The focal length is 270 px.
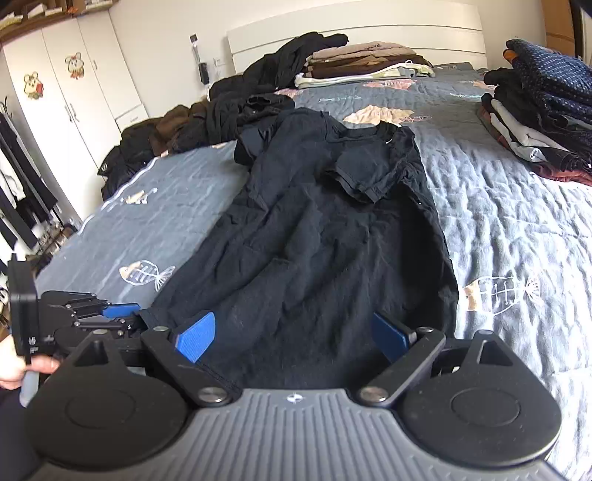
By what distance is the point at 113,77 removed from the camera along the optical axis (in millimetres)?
1709

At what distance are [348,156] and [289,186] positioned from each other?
0.132m

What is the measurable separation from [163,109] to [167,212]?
212.6 centimetres

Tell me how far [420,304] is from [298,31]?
1857 millimetres

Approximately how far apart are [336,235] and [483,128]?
1.950 ft

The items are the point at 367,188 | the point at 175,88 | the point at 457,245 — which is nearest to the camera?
the point at 457,245

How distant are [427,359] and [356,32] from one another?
1.885 metres

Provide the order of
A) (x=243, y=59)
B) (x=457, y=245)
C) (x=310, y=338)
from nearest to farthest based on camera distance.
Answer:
(x=310, y=338) < (x=457, y=245) < (x=243, y=59)

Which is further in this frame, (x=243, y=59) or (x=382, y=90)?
(x=243, y=59)

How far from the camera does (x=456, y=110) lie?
69.7 cm

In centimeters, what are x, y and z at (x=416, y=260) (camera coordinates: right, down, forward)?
(15.3, 1.4, 31.9)

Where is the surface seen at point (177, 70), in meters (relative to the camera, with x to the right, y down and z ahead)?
(-0.982, -1.514, 1.823)

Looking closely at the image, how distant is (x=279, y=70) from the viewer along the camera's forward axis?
123.7cm

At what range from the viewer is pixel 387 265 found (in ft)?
1.092

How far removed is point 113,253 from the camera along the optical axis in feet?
1.750

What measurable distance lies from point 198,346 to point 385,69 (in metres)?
1.504

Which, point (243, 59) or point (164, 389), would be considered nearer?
point (164, 389)

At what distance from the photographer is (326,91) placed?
3.770ft

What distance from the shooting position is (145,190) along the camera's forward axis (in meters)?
0.750

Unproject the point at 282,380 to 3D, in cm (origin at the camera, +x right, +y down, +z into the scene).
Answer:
(-1.0, 12.4, 24.1)

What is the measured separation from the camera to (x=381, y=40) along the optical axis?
50.49 inches

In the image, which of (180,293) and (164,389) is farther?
(180,293)

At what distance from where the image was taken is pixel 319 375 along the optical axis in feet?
0.791
